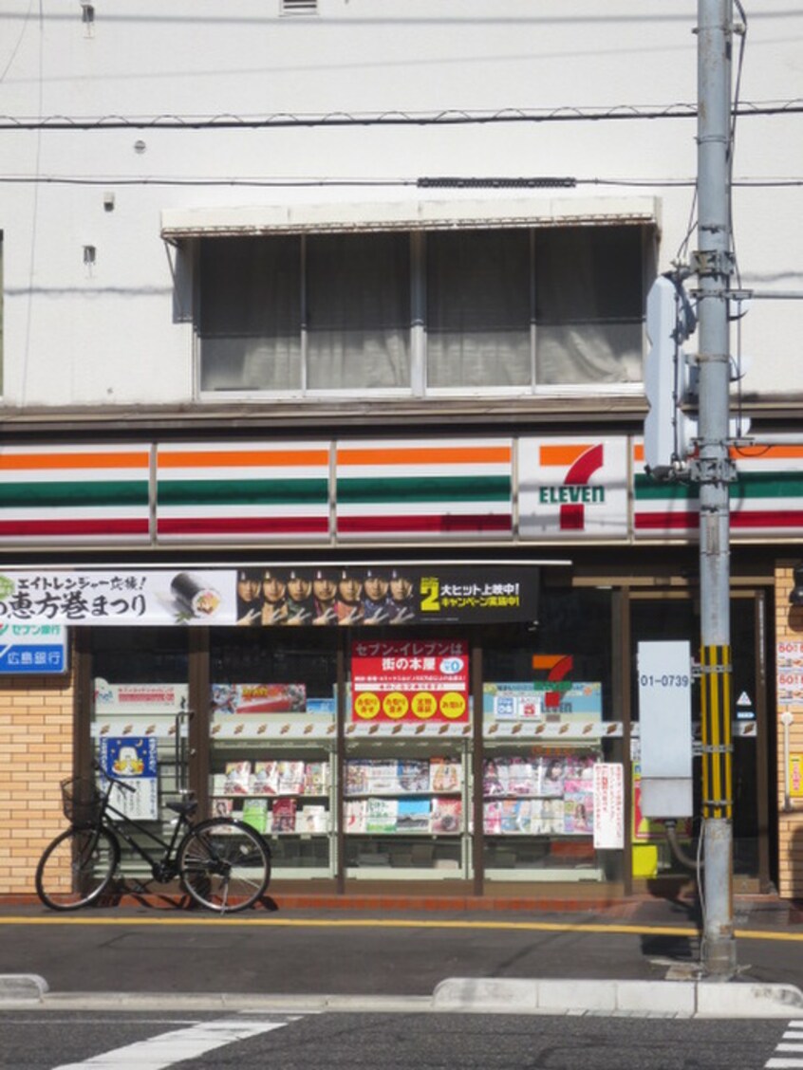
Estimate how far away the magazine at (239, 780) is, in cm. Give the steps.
Opposite edges: (239, 761), (239, 795)
Real size ≈ 28.9 cm
Size in the image = 795 - 761 = 34 px
Focal length ≈ 1950 px
Distance = focal length × real size / size in the image = 1950 × 28.9 / 34 = 1657.5 cm
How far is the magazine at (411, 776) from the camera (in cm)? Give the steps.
Opposite edges: (413, 759), (413, 793)
Real size ≈ 28.8 cm
Size in the image = 793 - 759 = 34 px
Distance = focal length × real size / size in the image = 1950 × 28.8 / 34 = 1651.8 cm
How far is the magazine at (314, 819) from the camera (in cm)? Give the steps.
Opposite edges: (295, 819), (328, 819)
Real size ≈ 28.0 cm
Size in the image = 328 - 295 = 33 px
Distance = focal length × real size / size in the image = 1950 × 28.0 / 33 = 1654.5 cm
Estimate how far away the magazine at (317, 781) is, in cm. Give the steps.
Opposite edges: (315, 761), (315, 796)
Real size ≈ 29.1 cm
Size in the image = 796 - 761 = 35 px
Distance = focal length × real size / size in the image = 1950 × 29.1 / 35 = 1621.3 cm
